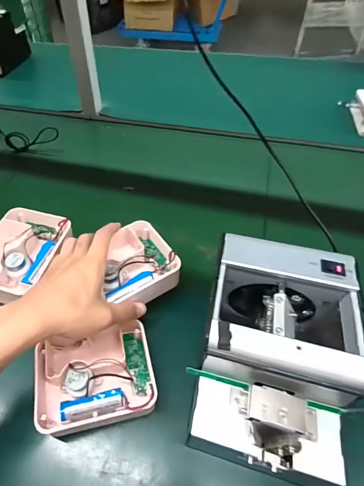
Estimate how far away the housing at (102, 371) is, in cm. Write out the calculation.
Opposite edges: (34, 394), (152, 366)
True span ≈ 13.9 cm
Apparent span = √((152 - 34)² + (394 - 366)²) = 121 px
Focal length ≈ 320 px
Distance = focal length × true span / apparent span = 320 × 13.9 / 121 = 36.8 cm
